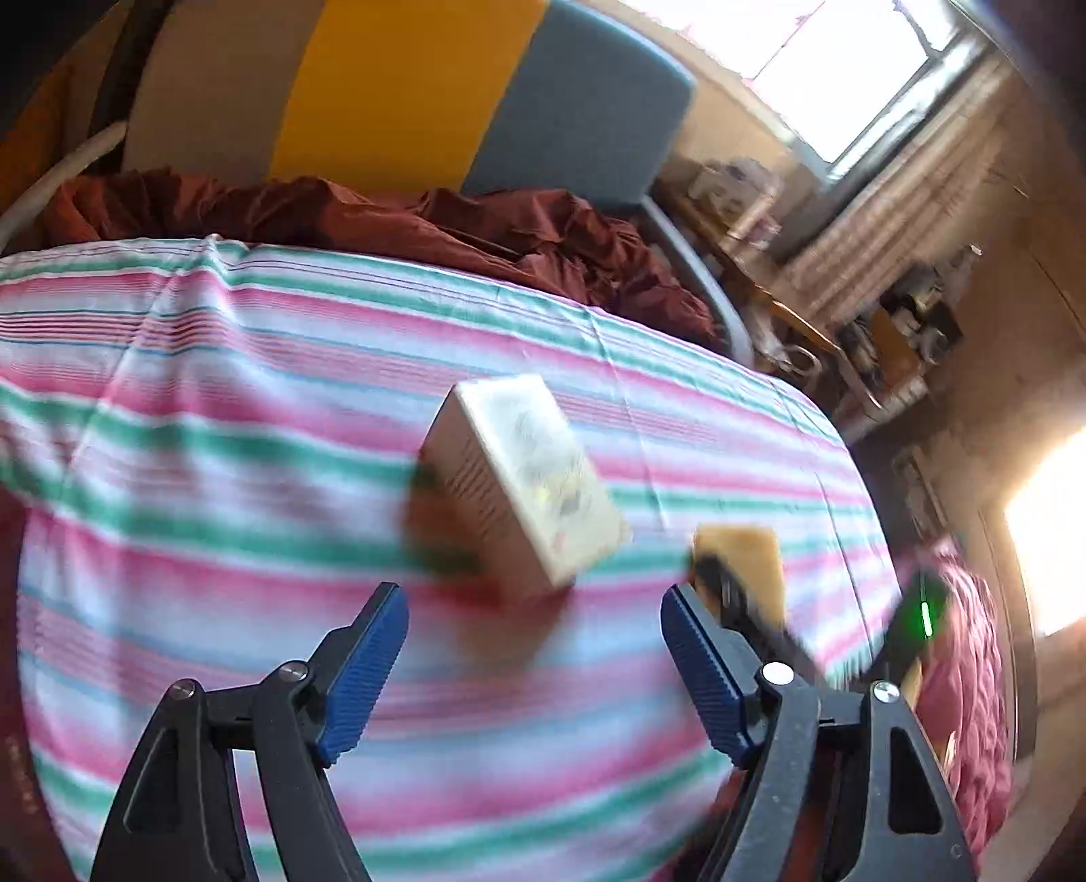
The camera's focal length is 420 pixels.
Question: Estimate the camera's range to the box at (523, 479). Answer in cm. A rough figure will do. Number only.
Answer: 17

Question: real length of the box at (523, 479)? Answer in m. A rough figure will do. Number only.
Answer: 0.10

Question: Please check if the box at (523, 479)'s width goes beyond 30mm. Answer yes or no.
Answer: yes

